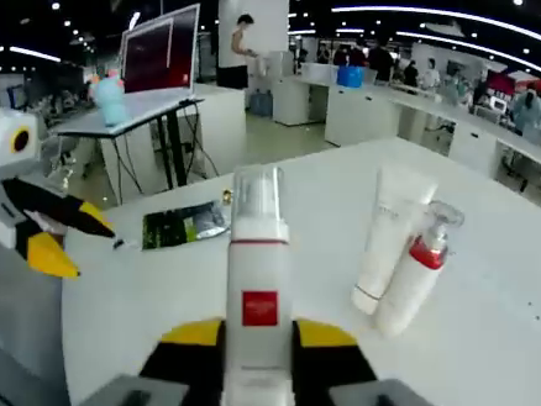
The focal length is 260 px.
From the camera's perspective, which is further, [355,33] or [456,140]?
[355,33]

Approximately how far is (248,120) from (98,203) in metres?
2.90

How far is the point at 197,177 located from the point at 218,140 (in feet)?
1.21

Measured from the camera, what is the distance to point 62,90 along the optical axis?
12.288 feet

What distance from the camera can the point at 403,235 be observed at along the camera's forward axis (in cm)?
22.4

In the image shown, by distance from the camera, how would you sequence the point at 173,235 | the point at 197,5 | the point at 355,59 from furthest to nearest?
the point at 355,59
the point at 197,5
the point at 173,235

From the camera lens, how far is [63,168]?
2.20 m

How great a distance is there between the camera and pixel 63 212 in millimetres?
198

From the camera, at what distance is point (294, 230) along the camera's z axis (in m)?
0.44

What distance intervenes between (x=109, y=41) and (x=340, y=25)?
5178 millimetres

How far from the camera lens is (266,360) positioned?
0.10 metres

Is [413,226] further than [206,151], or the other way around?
[206,151]

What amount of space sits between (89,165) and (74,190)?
0.67 meters

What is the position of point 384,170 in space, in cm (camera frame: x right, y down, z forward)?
(10.6, -3.0, 22.4)

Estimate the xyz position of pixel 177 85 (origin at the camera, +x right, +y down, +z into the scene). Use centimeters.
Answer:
(-23.0, -29.6, 57.3)

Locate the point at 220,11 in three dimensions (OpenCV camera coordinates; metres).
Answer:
(-0.954, -3.866, 4.108)

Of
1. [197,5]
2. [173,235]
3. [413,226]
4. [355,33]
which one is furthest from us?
[355,33]

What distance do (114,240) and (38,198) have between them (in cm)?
23.1

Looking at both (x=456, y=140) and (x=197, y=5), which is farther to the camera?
(x=456, y=140)

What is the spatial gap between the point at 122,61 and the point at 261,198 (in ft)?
2.75

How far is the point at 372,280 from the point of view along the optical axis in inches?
10.40

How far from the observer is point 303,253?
39.0 centimetres

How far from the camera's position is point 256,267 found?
10.3 centimetres
